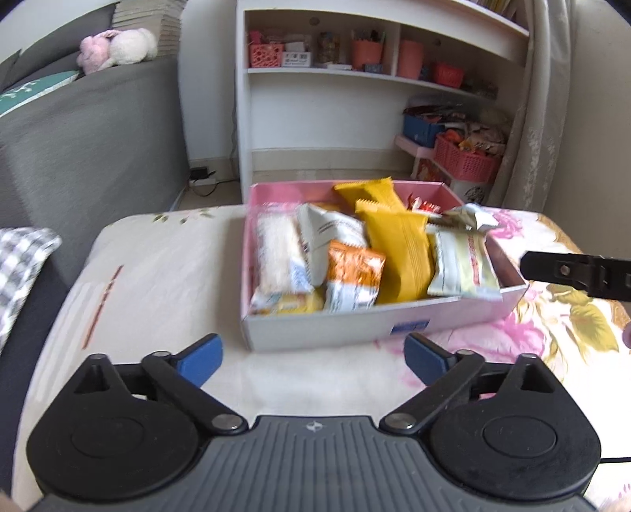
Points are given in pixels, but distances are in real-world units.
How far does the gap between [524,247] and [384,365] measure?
0.31 metres

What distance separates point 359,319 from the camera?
205 millimetres

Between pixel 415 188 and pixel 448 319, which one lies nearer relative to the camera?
pixel 448 319

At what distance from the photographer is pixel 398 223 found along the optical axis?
253 mm

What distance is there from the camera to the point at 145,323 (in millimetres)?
232

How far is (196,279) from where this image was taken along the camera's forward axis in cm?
27.5

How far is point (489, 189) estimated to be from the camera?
939 millimetres

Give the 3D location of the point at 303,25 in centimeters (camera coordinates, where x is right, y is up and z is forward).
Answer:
(-3.4, 86.0, 77.8)

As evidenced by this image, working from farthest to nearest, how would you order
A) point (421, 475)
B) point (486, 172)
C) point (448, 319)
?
1. point (486, 172)
2. point (448, 319)
3. point (421, 475)

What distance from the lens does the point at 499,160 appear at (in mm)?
827

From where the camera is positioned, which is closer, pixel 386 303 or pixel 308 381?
pixel 308 381

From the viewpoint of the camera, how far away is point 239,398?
194 millimetres

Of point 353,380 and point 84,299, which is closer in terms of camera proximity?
point 353,380

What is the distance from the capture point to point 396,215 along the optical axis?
0.26m

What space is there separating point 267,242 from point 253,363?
0.329ft

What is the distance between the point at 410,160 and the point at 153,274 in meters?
1.25

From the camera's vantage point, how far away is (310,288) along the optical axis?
0.731 feet

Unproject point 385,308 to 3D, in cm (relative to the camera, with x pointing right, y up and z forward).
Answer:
(5.1, -2.9, 20.2)

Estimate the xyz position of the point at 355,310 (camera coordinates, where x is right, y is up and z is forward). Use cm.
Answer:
(2.9, -3.0, 20.0)

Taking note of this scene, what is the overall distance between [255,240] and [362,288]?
0.10 meters

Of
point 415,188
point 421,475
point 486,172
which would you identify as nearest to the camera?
point 421,475

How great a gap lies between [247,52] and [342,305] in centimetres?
83.0

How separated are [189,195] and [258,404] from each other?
3.215ft
